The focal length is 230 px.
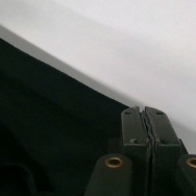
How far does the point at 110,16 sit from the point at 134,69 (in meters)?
0.09

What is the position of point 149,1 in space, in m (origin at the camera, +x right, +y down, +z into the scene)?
(0.066, -0.123, 0.290)

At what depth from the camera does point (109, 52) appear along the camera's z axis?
26.3 centimetres

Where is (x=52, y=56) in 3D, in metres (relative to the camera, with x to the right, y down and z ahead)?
(-0.054, -0.049, 0.282)

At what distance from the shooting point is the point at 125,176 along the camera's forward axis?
0.212 feet

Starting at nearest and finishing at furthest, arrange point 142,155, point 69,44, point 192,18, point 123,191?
point 123,191 < point 142,155 < point 192,18 < point 69,44

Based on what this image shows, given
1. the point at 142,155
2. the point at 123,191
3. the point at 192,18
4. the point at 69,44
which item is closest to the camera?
the point at 123,191

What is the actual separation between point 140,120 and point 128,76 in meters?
0.14

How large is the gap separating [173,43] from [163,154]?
197mm

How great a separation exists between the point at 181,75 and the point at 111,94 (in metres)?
0.07

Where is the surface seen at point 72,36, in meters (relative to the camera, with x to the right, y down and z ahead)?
(-0.031, -0.076, 0.292)

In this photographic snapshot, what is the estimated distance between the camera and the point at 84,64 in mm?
263

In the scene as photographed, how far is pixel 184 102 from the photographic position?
8.21 inches

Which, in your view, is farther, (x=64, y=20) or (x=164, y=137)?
(x=64, y=20)

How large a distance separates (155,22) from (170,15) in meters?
0.02

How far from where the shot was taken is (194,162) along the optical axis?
7.1 cm

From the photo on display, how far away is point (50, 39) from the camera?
0.30 metres

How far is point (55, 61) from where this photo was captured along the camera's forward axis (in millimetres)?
276

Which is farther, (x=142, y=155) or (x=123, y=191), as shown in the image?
(x=142, y=155)

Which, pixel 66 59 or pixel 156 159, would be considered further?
pixel 66 59

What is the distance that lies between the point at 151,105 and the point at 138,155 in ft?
0.47

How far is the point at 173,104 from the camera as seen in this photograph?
0.689 feet

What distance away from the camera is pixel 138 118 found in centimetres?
10.5
